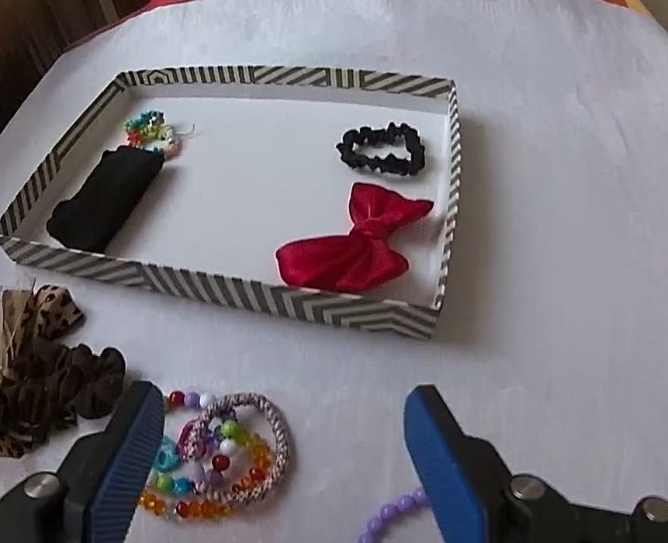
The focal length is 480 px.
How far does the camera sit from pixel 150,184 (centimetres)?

36.2 cm.

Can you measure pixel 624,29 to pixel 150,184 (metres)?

0.537 m.

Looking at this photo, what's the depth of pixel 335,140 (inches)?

14.9 in.

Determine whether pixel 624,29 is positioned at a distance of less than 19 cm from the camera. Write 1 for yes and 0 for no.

0

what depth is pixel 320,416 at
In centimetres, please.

24.7 cm.

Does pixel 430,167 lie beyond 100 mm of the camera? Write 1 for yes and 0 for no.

1

